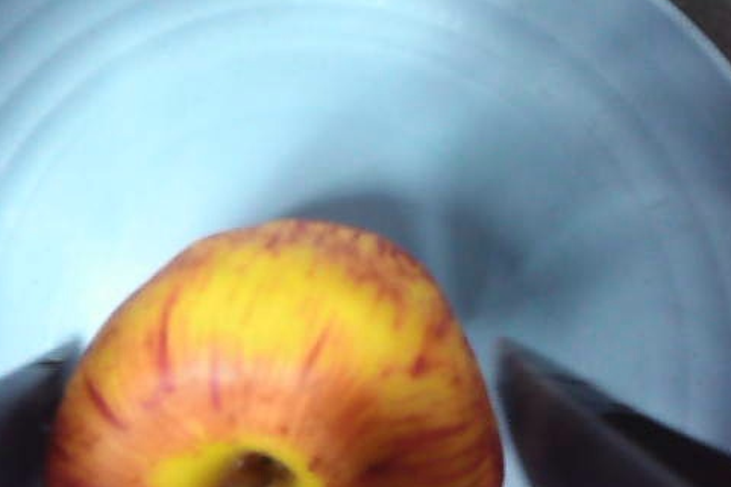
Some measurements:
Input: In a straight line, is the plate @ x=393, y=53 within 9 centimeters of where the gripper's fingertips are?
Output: Yep.
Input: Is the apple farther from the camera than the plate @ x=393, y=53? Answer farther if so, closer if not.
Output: Closer.
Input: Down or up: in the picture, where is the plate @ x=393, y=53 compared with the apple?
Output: Up.
